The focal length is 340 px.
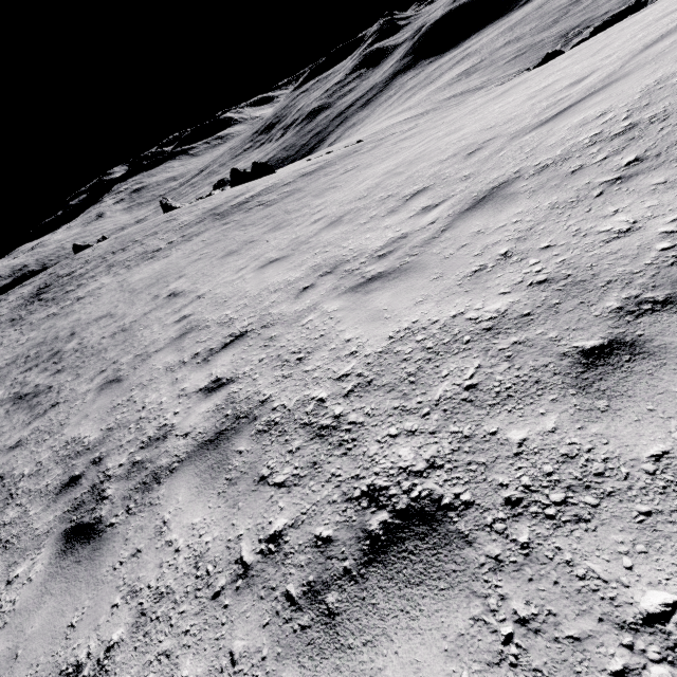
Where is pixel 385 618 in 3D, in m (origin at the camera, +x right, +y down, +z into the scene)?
(0.20, 1.21, 1.47)

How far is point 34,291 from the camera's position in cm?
3691

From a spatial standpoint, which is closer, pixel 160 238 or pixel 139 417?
pixel 139 417

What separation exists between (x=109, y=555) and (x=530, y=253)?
4.39 meters

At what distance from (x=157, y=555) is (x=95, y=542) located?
1.12 meters

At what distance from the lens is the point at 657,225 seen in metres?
2.23

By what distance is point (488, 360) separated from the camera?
7.12 ft

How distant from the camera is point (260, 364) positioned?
13.6 feet

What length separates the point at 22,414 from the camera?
342 inches

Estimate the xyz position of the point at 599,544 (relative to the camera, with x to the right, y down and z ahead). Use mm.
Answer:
(969, 765, 1258)

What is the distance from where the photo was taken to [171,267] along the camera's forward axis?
14.6 metres

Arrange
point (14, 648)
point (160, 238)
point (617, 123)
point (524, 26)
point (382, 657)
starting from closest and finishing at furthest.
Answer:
1. point (382, 657)
2. point (14, 648)
3. point (617, 123)
4. point (160, 238)
5. point (524, 26)

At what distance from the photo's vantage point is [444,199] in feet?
17.2

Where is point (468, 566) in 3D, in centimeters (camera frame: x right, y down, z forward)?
(55, 97, 144)

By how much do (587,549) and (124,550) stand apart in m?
3.32

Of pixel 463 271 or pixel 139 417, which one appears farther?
pixel 139 417

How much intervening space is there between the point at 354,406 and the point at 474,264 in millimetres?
1767

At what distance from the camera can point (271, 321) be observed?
16.7 ft

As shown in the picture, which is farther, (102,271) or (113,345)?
(102,271)

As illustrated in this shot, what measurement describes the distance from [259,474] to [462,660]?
1742 millimetres

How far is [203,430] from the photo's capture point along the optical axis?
12.0 ft

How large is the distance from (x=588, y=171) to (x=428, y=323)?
224 cm

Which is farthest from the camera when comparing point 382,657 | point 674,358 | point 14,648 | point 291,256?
point 291,256
